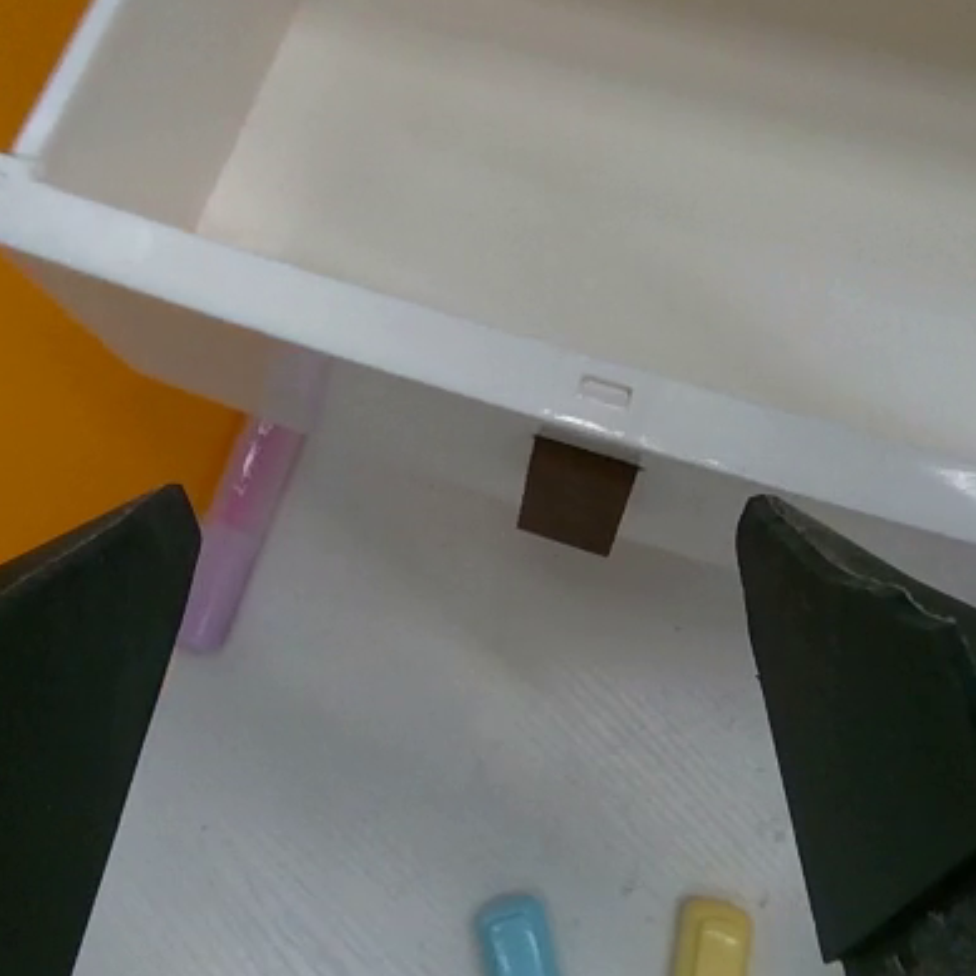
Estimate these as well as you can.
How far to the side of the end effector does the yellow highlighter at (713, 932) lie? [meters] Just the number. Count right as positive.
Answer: +0.075
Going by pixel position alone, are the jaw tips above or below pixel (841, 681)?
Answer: above
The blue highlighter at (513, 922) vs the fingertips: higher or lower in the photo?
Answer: lower
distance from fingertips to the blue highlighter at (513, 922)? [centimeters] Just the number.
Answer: 23.3
